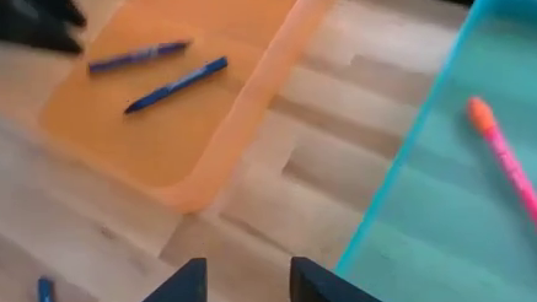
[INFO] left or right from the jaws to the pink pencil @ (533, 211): right
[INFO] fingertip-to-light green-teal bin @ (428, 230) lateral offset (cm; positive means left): -12.2
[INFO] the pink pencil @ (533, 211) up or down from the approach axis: down
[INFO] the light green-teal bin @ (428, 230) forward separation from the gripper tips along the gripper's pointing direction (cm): 13.2
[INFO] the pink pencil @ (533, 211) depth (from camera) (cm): 23.9
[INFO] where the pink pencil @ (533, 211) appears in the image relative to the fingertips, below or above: above
